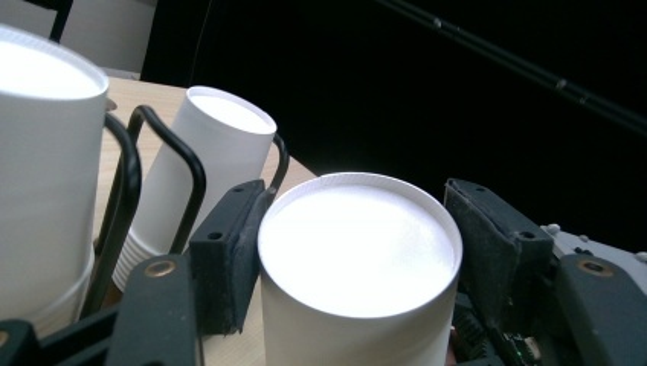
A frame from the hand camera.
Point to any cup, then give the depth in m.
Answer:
x=359, y=258, 0.085 m
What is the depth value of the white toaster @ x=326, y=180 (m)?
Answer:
not visible
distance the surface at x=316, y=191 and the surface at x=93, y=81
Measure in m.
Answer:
0.096 m
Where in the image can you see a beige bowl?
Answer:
beige bowl not visible
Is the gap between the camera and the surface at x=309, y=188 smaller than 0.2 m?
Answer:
yes
